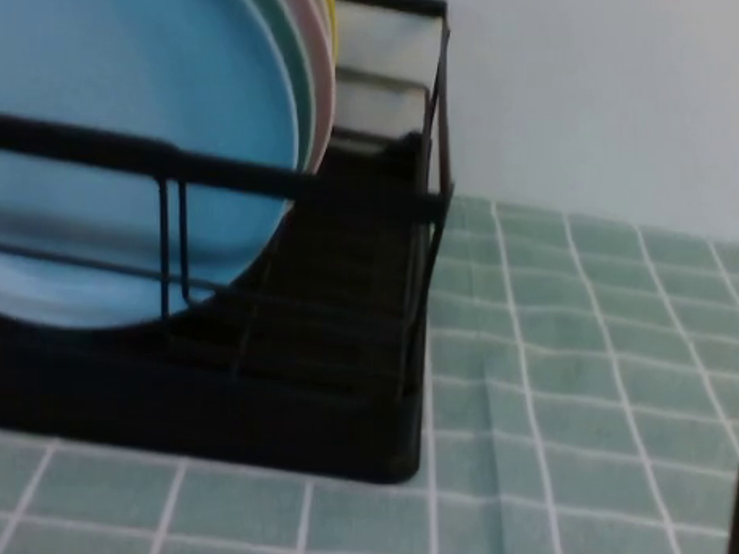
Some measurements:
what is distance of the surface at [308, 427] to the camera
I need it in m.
0.365 meters

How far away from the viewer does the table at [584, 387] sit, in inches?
17.8 inches

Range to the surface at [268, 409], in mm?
364 millimeters

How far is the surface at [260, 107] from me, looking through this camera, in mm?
367 millimeters

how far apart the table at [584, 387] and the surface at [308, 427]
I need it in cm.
15.1 centimeters

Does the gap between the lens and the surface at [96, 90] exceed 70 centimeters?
no

